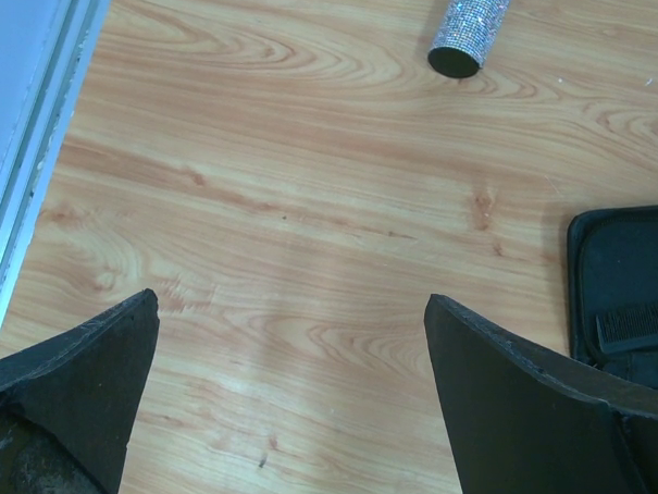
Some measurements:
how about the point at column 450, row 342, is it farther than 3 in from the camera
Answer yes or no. Yes
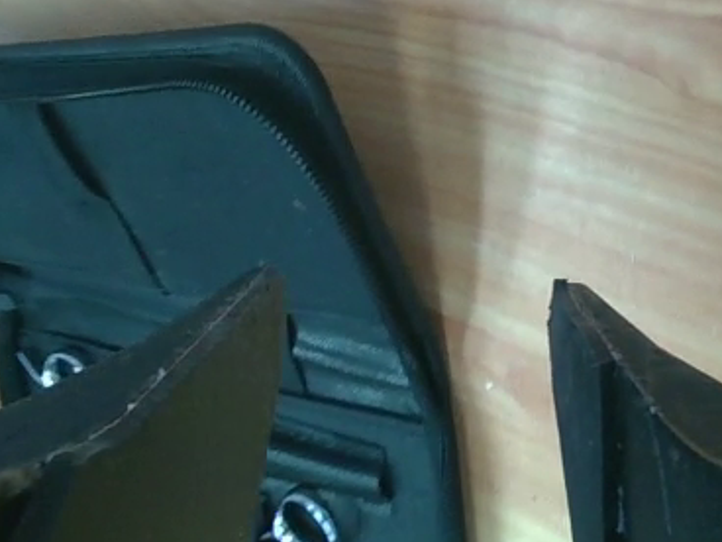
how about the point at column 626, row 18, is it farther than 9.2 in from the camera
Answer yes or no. No
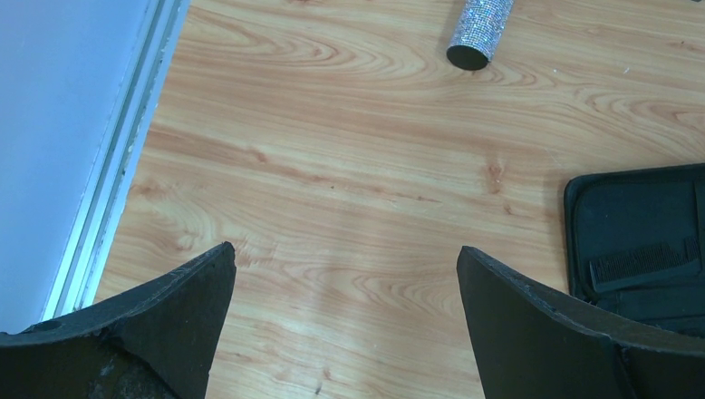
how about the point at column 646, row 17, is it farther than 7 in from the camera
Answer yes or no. Yes
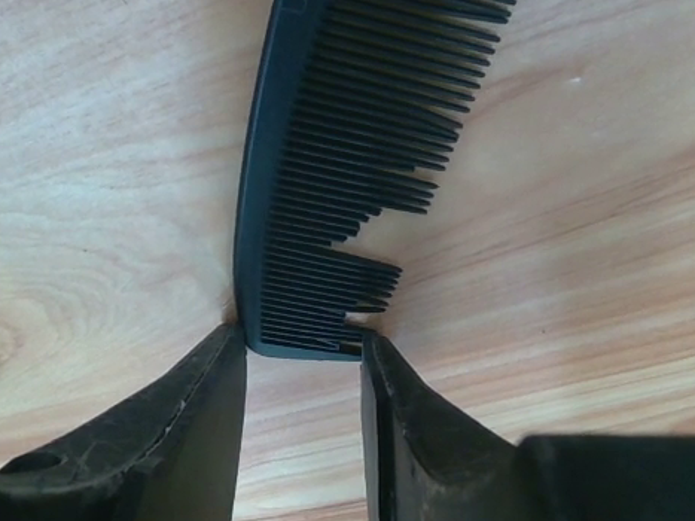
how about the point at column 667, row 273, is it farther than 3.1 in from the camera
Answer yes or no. Yes
